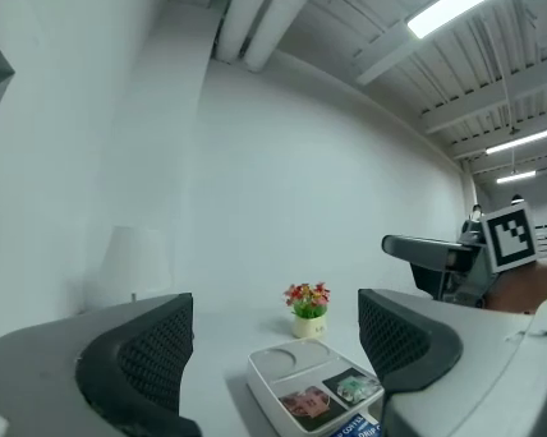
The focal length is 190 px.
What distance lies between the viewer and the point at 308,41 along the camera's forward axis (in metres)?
1.422

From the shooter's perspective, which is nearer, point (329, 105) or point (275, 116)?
point (275, 116)

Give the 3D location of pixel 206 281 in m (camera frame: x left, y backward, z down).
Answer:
(0.379, -1.059, 0.367)

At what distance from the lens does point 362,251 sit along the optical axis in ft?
5.370

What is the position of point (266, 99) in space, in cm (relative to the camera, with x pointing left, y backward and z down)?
(5.3, -128.7, -90.2)

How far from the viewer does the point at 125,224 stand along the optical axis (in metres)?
0.708

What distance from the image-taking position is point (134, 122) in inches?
28.43

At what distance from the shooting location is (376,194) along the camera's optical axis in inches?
69.92

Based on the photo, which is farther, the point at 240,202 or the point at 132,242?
the point at 240,202

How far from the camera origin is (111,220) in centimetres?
68.1

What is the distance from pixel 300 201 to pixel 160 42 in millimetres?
1381

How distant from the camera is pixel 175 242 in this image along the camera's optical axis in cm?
80.4

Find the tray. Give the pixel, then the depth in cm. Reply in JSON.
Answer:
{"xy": [281, 359], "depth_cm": 40.6}

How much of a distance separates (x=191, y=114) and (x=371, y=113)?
6.556 ft

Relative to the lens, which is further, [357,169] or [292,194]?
[357,169]

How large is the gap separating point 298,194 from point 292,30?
158.4 centimetres

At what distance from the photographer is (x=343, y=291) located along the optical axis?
151.2cm

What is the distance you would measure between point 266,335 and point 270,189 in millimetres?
868
